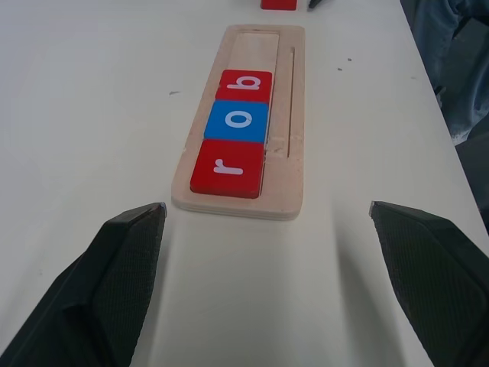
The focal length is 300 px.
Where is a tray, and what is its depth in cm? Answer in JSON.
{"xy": [252, 39], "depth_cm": 21.5}
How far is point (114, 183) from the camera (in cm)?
14.2
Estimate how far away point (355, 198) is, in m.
0.134
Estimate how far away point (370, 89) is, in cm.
18.3
